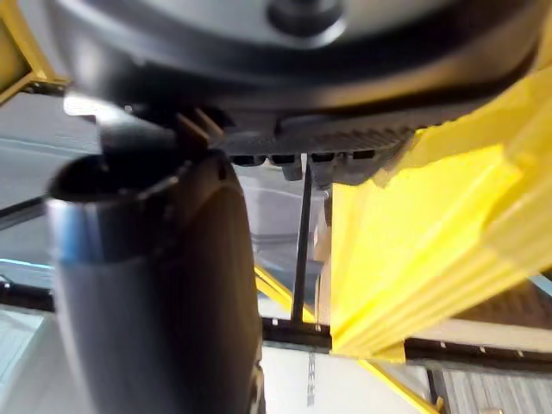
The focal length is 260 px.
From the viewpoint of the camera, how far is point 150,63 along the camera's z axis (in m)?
0.048

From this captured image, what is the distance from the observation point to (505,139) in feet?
0.323

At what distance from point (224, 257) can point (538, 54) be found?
0.079m

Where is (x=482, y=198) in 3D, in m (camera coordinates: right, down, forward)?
(0.081, -0.006, 0.106)

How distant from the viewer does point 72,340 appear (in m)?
0.043

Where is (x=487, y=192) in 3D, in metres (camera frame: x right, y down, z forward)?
(0.082, -0.009, 0.104)

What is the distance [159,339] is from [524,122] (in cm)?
12.8

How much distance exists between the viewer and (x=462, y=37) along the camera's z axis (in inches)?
1.79

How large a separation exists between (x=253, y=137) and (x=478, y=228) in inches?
3.99

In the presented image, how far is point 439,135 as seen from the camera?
0.439 feet

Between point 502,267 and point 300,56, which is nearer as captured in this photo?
point 300,56

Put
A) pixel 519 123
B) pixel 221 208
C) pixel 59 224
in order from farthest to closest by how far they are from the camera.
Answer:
pixel 519 123, pixel 221 208, pixel 59 224

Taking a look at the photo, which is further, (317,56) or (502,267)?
(502,267)

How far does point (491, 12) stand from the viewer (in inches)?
1.72

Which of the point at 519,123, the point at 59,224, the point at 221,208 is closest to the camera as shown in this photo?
the point at 59,224

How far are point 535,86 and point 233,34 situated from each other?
10.5cm

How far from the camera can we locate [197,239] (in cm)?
5.0

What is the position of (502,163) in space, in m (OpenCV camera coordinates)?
(0.084, -0.020, 0.099)

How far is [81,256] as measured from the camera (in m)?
0.039

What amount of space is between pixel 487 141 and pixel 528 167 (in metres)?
0.022

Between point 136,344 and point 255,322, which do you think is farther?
point 255,322

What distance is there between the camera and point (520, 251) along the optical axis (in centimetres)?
10.8
